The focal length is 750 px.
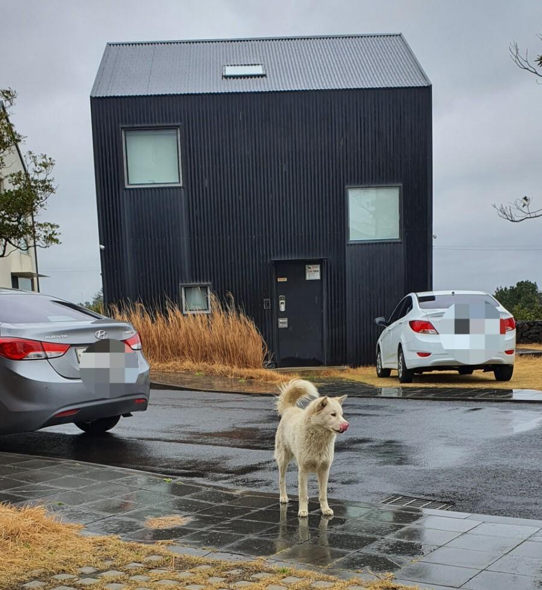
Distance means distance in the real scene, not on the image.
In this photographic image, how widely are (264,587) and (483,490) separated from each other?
2693mm

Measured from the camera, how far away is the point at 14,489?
563 cm

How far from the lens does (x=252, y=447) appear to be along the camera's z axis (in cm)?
759

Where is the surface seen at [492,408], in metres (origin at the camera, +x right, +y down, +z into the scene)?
(2.87, 1.47, 9.73)

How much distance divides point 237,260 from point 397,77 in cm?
662

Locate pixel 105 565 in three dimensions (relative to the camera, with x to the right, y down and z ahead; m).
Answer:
(-0.86, 1.40, 3.87)

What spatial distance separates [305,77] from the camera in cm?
2062

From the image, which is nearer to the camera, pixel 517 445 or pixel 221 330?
pixel 517 445

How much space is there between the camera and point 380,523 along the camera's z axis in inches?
182

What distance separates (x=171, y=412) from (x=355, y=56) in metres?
15.2

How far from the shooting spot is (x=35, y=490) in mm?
5605

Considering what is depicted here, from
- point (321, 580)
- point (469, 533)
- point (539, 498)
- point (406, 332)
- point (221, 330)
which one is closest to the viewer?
point (321, 580)

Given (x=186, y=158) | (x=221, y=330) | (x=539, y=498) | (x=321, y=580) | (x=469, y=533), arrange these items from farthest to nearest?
(x=186, y=158), (x=221, y=330), (x=539, y=498), (x=469, y=533), (x=321, y=580)

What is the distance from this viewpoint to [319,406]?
4781 mm

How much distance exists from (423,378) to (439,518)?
10.0 meters

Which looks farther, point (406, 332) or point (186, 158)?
point (186, 158)

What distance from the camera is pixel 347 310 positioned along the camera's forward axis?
785 inches

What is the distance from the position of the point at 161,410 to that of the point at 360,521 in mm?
5921

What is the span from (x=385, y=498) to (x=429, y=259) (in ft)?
49.5

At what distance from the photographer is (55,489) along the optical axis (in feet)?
18.5

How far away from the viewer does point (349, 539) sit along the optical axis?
14.1 feet

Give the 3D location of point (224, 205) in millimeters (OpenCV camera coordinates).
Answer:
(-1247, -2390, 20031)

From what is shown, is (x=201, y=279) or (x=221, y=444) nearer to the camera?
(x=221, y=444)
